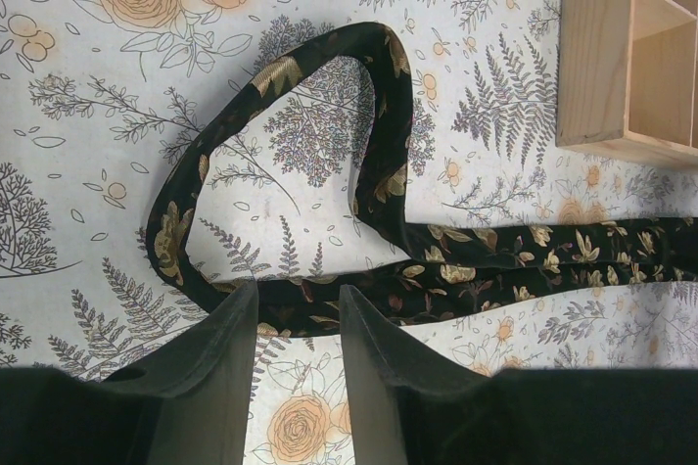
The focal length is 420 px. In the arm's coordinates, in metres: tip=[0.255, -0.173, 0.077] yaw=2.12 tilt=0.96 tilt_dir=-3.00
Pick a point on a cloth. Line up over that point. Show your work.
Cloth: at (74, 87)
Spot straight below the gripper: (231, 274)
Gap right in the image: about -0.070 m
Gap up in the image: about 0.081 m
Image right, in the arm's axes = (cos(yaw), sin(yaw)) = (cos(2.12), sin(2.12)) = (-0.522, 0.853)
Image up, in the arm's axes = (-sin(yaw), cos(yaw)) = (-0.853, -0.522)
Move = gap right * image right + gap up * image up = -0.070 * (-0.522, 0.853) + 0.081 * (-0.853, -0.522) = (-0.033, -0.102) m
Goal = tip + move = (0.255, -0.173) + (-0.033, -0.102) = (0.222, -0.275) m
Distance to move = sqrt((-0.033)^2 + (-0.102)^2) = 0.107 m
Lined up to begin with (within 0.02 m)? 0.107 >= 0.02, so no
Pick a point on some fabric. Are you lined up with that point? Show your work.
Fabric: at (476, 269)
Spot straight below the gripper: (231, 274)
Gap right in the image: about 0.171 m
Gap up in the image: about -0.004 m
Image right, in the arm's axes = (cos(yaw), sin(yaw)) = (cos(2.12), sin(2.12)) = (-0.522, 0.853)
Image up, in the arm's axes = (-sin(yaw), cos(yaw)) = (-0.853, -0.522)
Move = gap right * image right + gap up * image up = 0.171 * (-0.522, 0.853) + (-0.004) * (-0.853, -0.522) = (-0.086, 0.148) m
Goal = tip + move = (0.255, -0.173) + (-0.086, 0.148) = (0.169, -0.025) m
Distance to move = sqrt((-0.086)^2 + 0.148^2) = 0.171 m
Lined up (within 0.02 m)? 0.171 >= 0.02, so no
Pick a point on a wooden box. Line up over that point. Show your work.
Wooden box: at (614, 46)
Spot straight below the gripper: (231, 274)
Gap right in the image: about 0.277 m
Gap up in the image: about 0.160 m
Image right, in the arm's axes = (cos(yaw), sin(yaw)) = (cos(2.12), sin(2.12)) = (-0.522, 0.853)
Image up, in the arm's axes = (-sin(yaw), cos(yaw)) = (-0.853, -0.522)
Move = gap right * image right + gap up * image up = 0.277 * (-0.522, 0.853) + 0.160 * (-0.853, -0.522) = (-0.281, 0.153) m
Goal = tip + move = (0.255, -0.173) + (-0.281, 0.153) = (-0.026, -0.020) m
Distance to move = sqrt((-0.281)^2 + 0.153^2) = 0.320 m
Lined up to begin with (within 0.02 m)? 0.320 >= 0.02, so no
